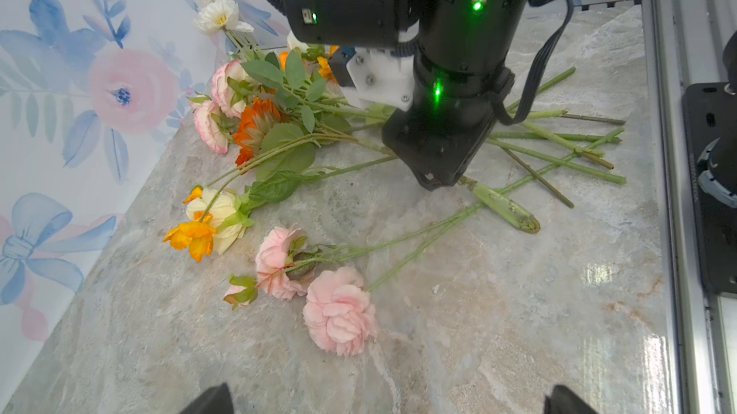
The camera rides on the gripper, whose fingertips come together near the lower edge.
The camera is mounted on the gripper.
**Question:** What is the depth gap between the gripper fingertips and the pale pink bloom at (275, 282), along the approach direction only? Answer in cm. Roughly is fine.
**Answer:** 21cm

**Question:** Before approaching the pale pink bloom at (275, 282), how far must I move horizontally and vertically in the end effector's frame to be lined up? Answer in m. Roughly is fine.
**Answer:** left: 0.11m, down: 0.12m

